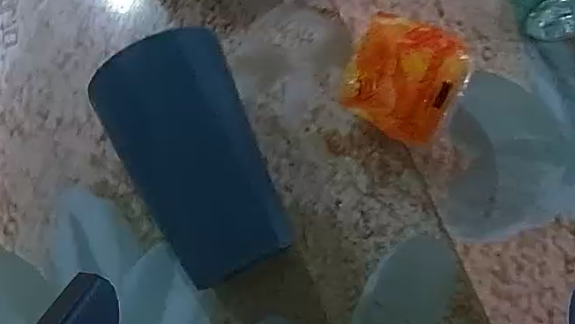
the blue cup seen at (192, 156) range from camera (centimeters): 23.1
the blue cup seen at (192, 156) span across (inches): 2.4
